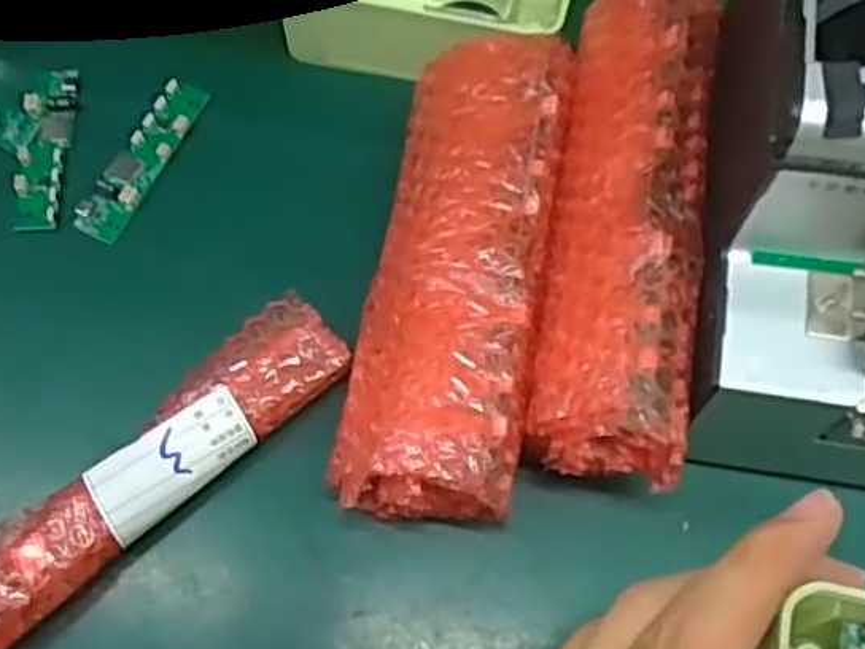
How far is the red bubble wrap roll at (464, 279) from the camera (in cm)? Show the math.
Edges: (507, 36), (412, 518)
Actual span ≈ 20.9 cm
Apparent span = √((507 − 412)² + (518 − 36)²) = 491 px
Focal length ≈ 900 px
Depth = focal length × actual span ÷ apparent span = 900 × 20.9 ÷ 491 = 38.3 cm
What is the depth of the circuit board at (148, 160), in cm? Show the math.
Edges: (189, 86), (88, 236)
Actual span ≈ 8.8 cm
Apparent span = √((189 − 88)² + (236 − 86)²) = 181 px
Depth = focal length × actual span ÷ apparent span = 900 × 8.8 ÷ 181 = 43.8 cm
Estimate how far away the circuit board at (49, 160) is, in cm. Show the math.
Edges: (54, 70), (36, 231)
Actual span ≈ 8.0 cm
Apparent span = √((54 − 36)² + (231 − 70)²) = 162 px
Depth = focal length × actual span ÷ apparent span = 900 × 8.0 ÷ 162 = 44.4 cm
